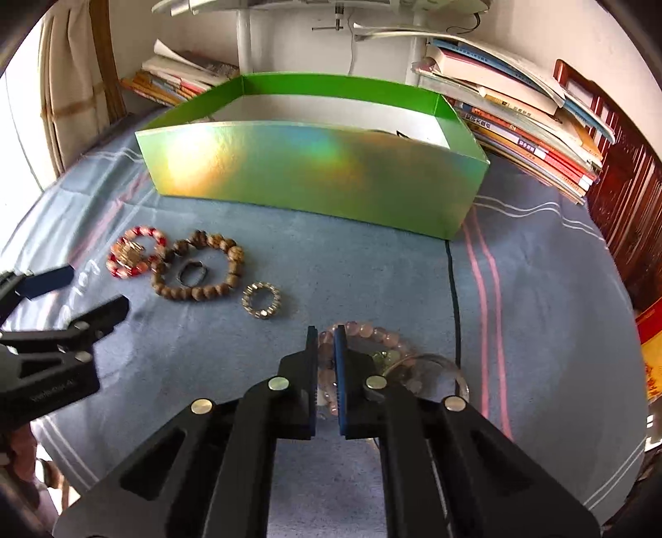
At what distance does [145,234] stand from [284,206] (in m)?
0.125

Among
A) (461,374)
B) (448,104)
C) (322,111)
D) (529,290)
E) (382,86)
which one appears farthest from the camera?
(322,111)

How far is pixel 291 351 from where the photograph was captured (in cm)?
12.9

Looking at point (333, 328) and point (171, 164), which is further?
point (171, 164)

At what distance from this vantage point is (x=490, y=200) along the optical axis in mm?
218

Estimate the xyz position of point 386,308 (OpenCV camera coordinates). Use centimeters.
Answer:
(3.5, 2.3, 14.6)

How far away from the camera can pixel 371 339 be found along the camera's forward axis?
128 millimetres

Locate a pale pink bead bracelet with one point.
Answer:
(372, 333)

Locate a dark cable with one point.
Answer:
[453, 286]

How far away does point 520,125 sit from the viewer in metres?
0.220

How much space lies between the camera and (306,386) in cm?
7.7

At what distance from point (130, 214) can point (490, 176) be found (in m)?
0.395

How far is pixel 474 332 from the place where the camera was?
135 millimetres

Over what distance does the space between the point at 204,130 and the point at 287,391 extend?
0.169 meters

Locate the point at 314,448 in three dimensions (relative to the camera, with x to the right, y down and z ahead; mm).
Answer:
(-6, 84, 98)

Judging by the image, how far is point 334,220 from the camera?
0.189 m

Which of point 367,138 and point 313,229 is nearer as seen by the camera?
point 367,138

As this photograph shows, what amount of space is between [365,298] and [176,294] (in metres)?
0.118

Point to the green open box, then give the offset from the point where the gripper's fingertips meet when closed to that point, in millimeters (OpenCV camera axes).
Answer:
(315, 182), offset (-9, -95, 38)

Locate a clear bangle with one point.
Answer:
(440, 361)

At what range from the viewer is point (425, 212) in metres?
0.165
